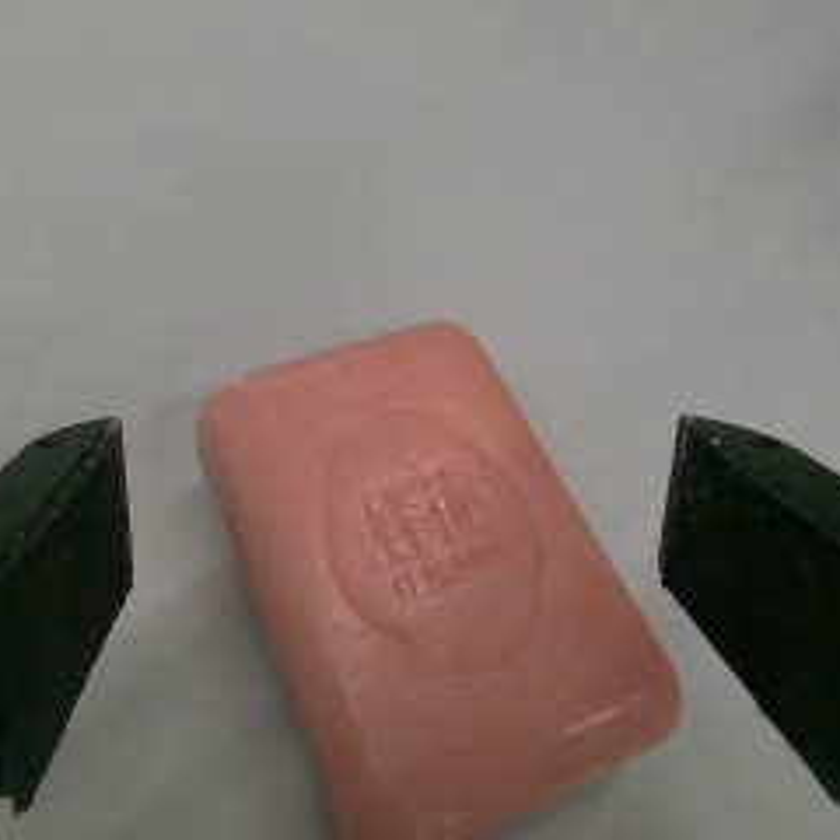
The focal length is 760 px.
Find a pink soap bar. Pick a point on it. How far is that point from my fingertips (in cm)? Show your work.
Where the fingertips would meet: at (383, 470), depth ≈ 11.4 cm
Pink soap bar: at (481, 673), depth ≈ 10.7 cm
Ahead = object depth - fingertip depth = 10.7 - 11.4 = -0.7 cm
Right of the fingertips ≈ 1.3 cm
Down from the fingertips ≈ 2.8 cm
Total distance = √(ahead² + right² + down²) = √((-0.7)² + 1.3² + 2.8²) = 3.2 cm
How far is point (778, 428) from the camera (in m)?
0.16
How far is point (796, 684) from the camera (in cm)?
7.6
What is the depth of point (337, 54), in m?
0.22
